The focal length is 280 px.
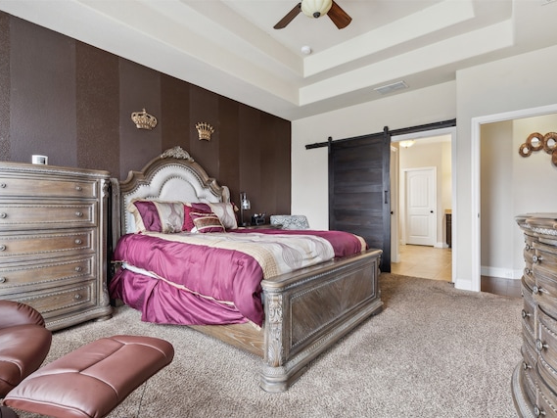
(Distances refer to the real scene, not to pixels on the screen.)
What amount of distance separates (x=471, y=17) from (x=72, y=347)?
4831 millimetres

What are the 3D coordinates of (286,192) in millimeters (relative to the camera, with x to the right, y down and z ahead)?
(145, -335, 5722)

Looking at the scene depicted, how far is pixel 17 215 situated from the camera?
212 cm

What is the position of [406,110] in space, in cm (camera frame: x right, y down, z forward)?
(196, -152, 447)

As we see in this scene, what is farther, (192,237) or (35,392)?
(192,237)

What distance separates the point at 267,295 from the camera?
1.70 m

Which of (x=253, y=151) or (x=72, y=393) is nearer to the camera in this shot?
(x=72, y=393)

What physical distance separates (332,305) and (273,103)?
11.9ft

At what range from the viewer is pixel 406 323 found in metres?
2.62

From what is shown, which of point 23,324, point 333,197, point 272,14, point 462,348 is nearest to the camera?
point 23,324

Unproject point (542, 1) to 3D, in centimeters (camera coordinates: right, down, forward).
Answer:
(226, -178, 254)

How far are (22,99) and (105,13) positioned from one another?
1.12 m

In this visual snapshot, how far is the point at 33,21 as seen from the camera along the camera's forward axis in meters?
2.61

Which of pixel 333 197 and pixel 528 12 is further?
pixel 333 197

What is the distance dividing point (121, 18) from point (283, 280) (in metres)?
2.89

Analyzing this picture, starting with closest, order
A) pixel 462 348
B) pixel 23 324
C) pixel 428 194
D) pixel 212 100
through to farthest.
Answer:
pixel 23 324
pixel 462 348
pixel 212 100
pixel 428 194

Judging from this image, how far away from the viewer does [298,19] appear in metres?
3.43

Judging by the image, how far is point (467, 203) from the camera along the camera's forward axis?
3.76 m

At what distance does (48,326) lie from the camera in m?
2.24

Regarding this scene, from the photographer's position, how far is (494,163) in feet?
14.7

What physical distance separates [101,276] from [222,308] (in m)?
1.42

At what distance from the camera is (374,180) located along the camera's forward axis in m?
4.74

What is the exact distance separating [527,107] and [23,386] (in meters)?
4.79
